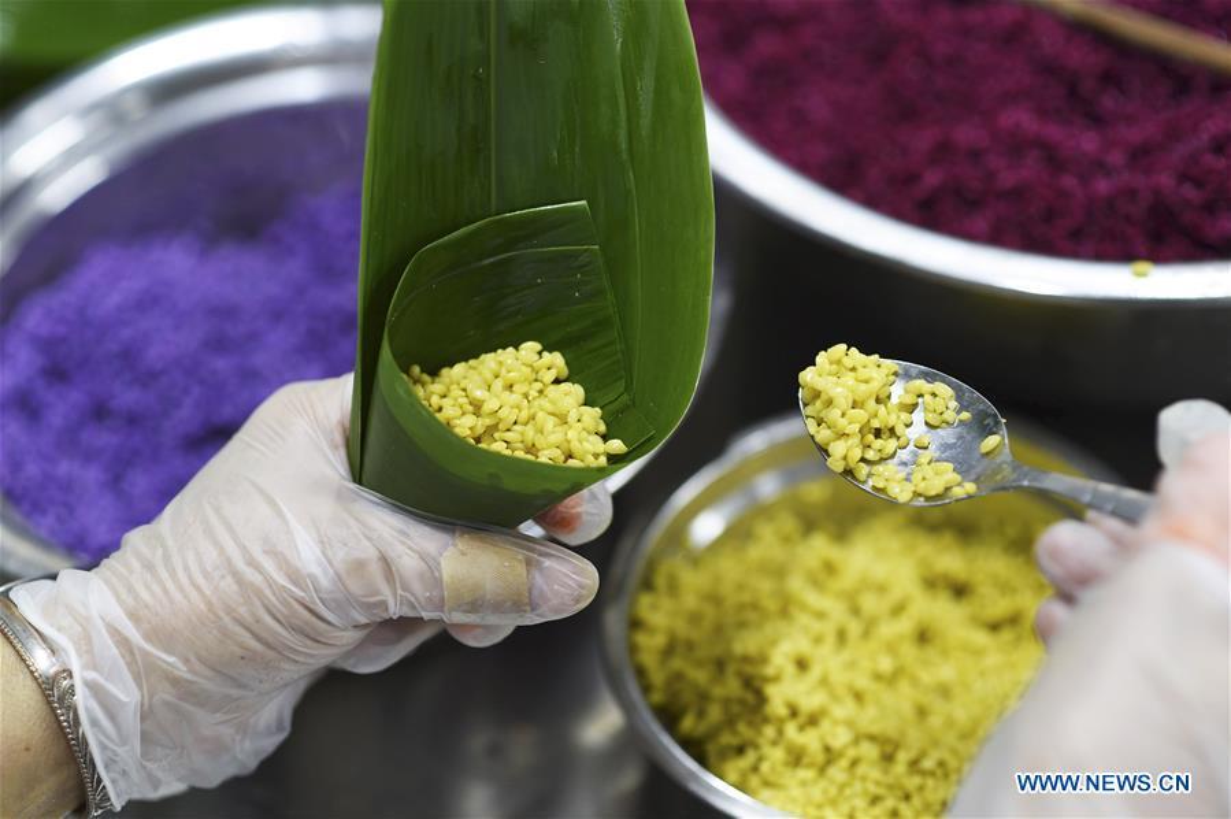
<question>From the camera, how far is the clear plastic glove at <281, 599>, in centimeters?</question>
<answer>47.0cm</answer>
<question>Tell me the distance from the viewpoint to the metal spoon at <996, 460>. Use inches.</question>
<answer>18.0in</answer>
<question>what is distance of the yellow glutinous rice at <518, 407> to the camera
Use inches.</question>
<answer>18.1in</answer>
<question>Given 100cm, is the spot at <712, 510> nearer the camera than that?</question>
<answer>yes</answer>
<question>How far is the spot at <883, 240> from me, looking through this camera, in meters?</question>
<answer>0.581m</answer>
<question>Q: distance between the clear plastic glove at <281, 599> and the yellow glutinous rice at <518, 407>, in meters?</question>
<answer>0.081m</answer>
